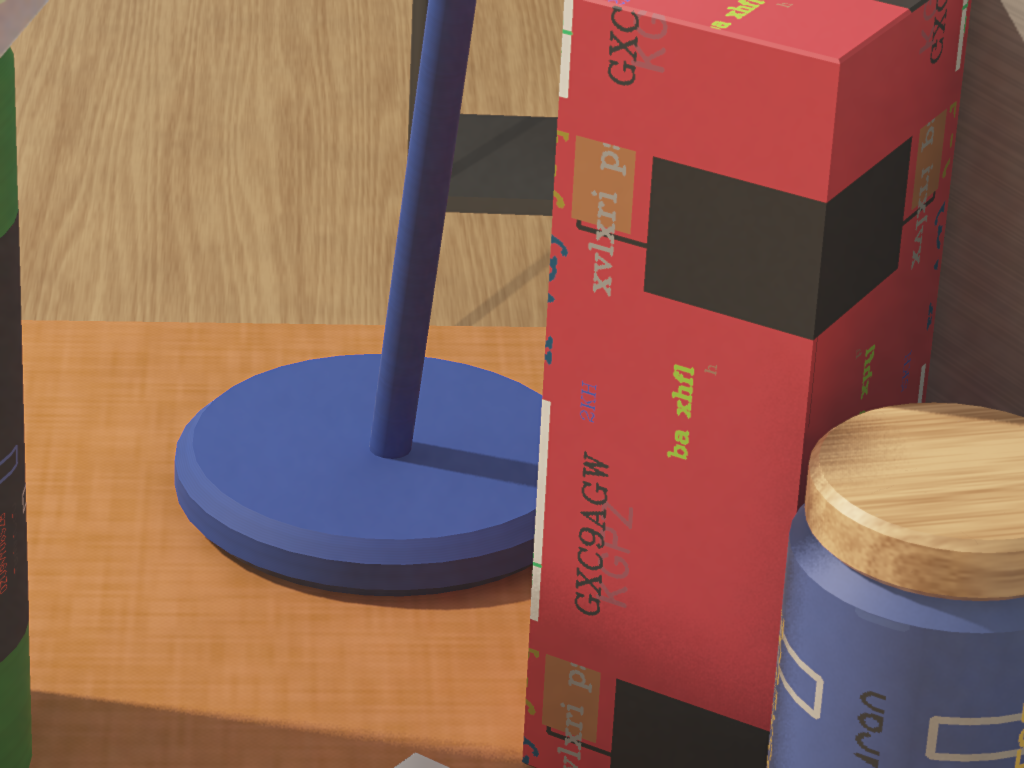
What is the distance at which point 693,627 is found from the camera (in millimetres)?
799

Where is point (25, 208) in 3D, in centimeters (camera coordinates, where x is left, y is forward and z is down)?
(45.8, 315.1, -16.5)

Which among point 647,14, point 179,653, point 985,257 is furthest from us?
point 179,653

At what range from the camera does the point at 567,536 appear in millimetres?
808

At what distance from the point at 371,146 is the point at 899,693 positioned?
262.6 cm

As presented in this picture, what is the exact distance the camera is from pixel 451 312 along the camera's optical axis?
2995 millimetres

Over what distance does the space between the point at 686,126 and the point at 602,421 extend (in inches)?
3.20

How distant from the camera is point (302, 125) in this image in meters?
3.355

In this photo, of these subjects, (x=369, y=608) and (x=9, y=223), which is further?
(x=369, y=608)

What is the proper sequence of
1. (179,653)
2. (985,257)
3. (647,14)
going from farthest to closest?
(179,653) > (985,257) > (647,14)

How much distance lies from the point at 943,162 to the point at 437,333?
294mm

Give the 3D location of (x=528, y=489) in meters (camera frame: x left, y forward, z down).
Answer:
(-0.005, 0.933, 0.029)

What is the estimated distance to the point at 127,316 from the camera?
295.9 centimetres

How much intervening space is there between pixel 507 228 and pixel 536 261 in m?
0.075

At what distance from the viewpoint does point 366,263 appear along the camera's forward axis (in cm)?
307.8

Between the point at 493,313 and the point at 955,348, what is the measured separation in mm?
2184

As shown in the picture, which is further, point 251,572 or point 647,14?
point 251,572

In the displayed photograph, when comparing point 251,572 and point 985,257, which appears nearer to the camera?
point 985,257

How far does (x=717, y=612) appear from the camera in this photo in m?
0.794

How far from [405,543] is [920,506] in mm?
224

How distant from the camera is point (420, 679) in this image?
2.879 ft

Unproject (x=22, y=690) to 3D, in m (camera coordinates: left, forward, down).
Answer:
(0.120, 0.818, 0.075)

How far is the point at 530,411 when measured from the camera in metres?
0.975
